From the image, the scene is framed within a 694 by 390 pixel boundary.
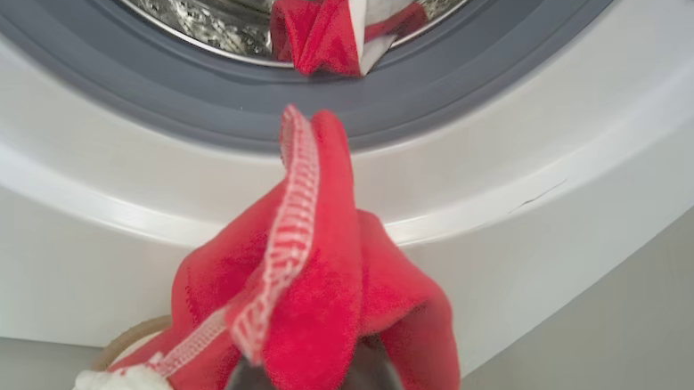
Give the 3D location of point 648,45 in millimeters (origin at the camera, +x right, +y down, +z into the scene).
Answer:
(153, -75, 236)

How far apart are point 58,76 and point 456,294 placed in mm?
318

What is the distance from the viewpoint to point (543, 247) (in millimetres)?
324

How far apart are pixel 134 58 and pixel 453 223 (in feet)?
0.732

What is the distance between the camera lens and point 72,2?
0.228m

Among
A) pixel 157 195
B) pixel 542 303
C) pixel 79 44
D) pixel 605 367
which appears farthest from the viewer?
pixel 605 367

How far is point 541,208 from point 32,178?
0.325m

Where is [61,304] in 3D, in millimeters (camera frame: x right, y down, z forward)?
(-248, 95, 348)

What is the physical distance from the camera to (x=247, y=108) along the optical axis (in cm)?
25.4

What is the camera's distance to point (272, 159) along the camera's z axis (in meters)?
0.275

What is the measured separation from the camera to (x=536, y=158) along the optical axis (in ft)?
0.925

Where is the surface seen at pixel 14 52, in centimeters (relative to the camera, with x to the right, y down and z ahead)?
(-16.9, -7.3, 21.3)

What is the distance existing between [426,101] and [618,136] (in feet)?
0.380

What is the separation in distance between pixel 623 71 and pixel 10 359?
0.570 m

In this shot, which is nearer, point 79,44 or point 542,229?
point 79,44

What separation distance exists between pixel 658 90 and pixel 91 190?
0.343 m

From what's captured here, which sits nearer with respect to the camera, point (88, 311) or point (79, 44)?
point (79, 44)

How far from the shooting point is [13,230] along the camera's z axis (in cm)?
27.6

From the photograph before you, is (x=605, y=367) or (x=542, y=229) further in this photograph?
(x=605, y=367)

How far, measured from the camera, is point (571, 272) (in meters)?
0.349

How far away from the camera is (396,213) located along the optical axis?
0.308 metres

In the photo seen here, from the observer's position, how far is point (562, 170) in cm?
28.0

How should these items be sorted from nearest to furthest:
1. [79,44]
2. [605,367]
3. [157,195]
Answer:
[79,44] → [157,195] → [605,367]
